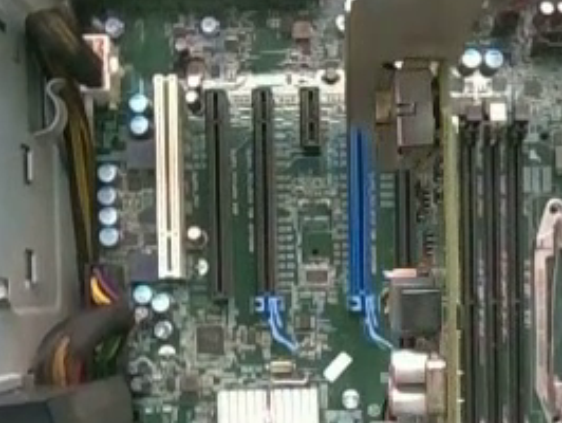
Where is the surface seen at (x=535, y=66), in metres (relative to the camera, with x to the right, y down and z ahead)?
(0.113, -0.064, 0.372)

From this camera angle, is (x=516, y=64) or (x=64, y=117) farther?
(x=516, y=64)

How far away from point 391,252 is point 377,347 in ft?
0.139

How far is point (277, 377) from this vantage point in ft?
1.193

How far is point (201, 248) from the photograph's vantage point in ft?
1.219

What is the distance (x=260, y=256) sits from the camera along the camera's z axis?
367 millimetres

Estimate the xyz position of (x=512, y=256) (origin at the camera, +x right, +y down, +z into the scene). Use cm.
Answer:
(10.2, 2.0, 36.1)

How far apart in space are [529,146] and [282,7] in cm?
12.5

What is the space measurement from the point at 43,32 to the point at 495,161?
18.9 cm

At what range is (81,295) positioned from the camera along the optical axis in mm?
368

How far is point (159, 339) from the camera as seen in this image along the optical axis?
369 millimetres

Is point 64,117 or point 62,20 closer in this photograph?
point 62,20

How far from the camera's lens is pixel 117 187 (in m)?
0.376

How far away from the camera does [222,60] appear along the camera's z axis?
38.1 cm

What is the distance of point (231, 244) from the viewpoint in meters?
0.371

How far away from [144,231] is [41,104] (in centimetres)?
6.9

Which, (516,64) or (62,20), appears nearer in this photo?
(62,20)

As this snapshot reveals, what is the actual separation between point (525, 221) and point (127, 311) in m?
0.175

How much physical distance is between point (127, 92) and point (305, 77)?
7.8cm

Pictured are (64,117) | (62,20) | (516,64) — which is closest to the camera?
(62,20)

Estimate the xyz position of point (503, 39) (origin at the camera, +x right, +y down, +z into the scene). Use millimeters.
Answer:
(99, -76, 374)

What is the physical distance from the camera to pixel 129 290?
368 mm

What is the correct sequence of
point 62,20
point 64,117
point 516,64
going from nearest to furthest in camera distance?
point 62,20, point 64,117, point 516,64
